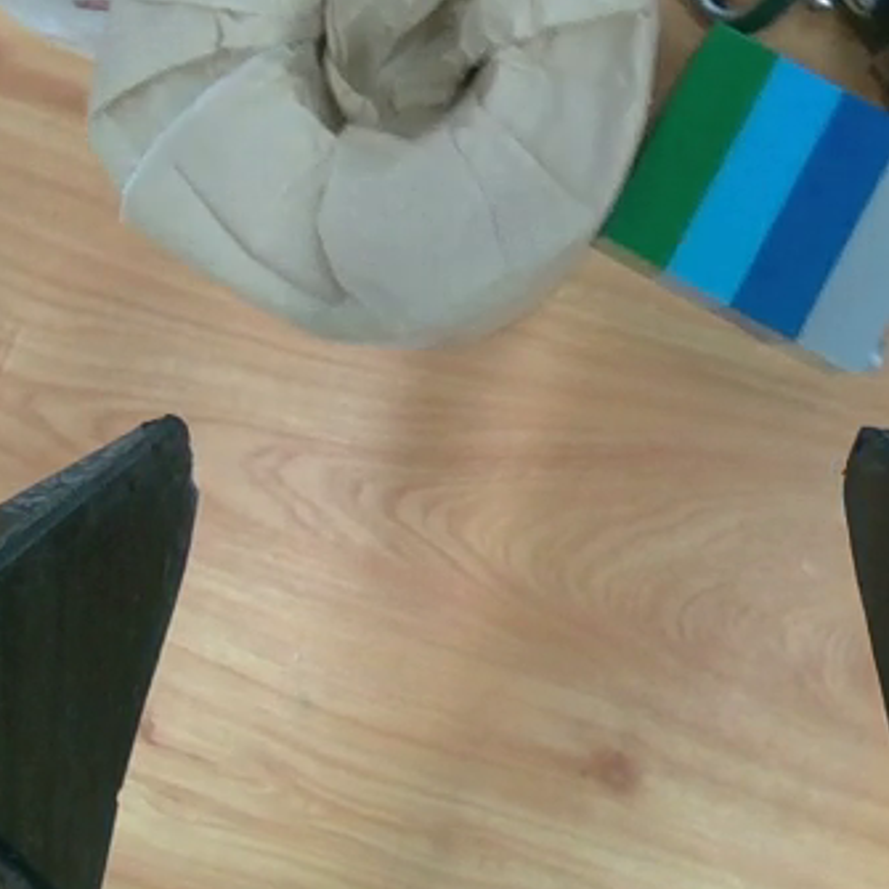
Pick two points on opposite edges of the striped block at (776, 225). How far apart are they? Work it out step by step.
True size ≈ 6.5 cm
Edges: (729, 314), (847, 94)
Apparent size = √((847 − 729)² + (314 − 94)²) = 250 px
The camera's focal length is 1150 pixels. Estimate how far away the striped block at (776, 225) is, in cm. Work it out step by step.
Distance = focal length × true size / apparent size = 1150 × 6.5 / 250 = 29.9 cm
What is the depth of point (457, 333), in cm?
21.6
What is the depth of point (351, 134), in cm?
21.4
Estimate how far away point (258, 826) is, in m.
0.319
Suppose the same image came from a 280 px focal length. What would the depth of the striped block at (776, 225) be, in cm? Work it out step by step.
Distance = focal length × true size / apparent size = 280 × 6.5 / 250 = 7.3 cm
